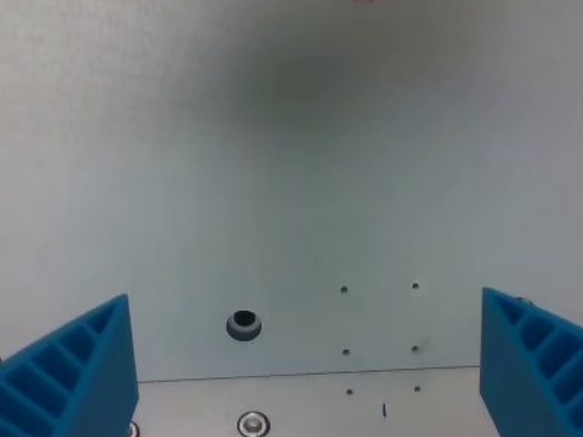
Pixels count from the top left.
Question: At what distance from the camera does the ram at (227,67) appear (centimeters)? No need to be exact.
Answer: Not visible.

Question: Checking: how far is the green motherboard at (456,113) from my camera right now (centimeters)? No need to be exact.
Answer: Not visible.

